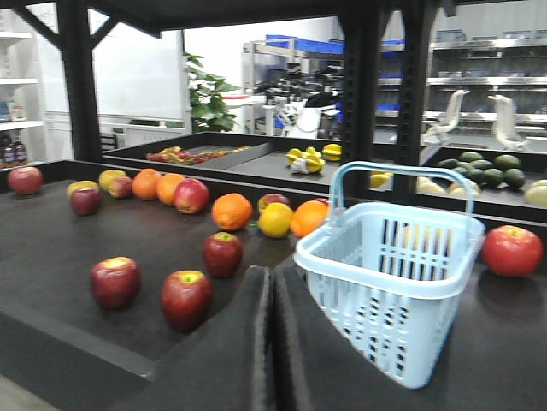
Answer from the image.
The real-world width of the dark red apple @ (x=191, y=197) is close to 9.0cm.
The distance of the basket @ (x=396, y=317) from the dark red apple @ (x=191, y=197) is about 75.7cm.
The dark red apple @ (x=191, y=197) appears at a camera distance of 113.7cm.
